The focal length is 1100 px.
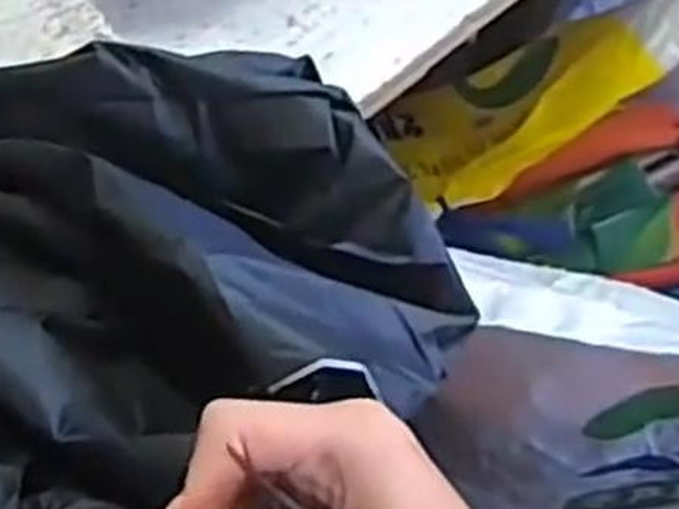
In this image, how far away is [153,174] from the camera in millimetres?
459

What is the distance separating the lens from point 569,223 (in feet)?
2.668

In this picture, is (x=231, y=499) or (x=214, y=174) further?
(x=214, y=174)

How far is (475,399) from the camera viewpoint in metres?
0.738

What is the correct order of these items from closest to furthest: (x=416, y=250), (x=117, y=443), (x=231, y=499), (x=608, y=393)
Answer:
(x=231, y=499)
(x=117, y=443)
(x=416, y=250)
(x=608, y=393)

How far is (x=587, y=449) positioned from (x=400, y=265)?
36.1 centimetres

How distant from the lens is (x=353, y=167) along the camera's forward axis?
1.457ft

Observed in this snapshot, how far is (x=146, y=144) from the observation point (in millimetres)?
454

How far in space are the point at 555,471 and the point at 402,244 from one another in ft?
1.282

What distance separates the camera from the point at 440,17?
566 millimetres

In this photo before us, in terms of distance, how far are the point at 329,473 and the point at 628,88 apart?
17.11 inches

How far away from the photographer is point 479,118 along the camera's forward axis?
788mm

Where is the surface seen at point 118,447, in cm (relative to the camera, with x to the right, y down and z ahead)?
(-8.0, 6.9, 40.0)

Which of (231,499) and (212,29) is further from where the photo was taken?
(212,29)

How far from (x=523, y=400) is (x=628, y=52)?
0.228 metres

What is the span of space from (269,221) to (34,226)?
0.095 meters

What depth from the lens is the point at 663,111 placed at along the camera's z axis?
0.828 meters

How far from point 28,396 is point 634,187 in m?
0.530

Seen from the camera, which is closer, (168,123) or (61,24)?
(168,123)

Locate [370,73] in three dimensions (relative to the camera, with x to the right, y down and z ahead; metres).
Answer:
(0.016, -0.092, 0.555)

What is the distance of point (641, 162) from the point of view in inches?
32.54

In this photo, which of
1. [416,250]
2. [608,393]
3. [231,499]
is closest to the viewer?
[231,499]

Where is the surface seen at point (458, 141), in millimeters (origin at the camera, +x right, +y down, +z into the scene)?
(85, -81, 781)
